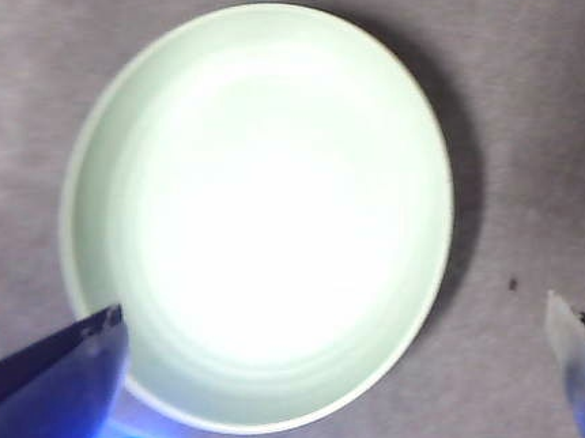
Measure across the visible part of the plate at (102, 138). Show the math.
Real size ≈ 20.3 cm
Edge pixels: (143, 50), (375, 382)
Size in pixels = √((375 - 143)² + (382 - 50)²) = 405 px
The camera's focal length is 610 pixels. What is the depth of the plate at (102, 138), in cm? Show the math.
Distance = focal length · real size / size in pixels = 610 · 20.3 / 405 = 30.6 cm
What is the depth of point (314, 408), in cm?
27.0
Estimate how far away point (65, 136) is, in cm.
35.9
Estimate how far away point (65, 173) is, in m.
0.356
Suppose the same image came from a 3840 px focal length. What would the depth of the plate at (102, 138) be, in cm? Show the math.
Distance = focal length · real size / size in pixels = 3840 · 20.3 / 405 = 192.5 cm
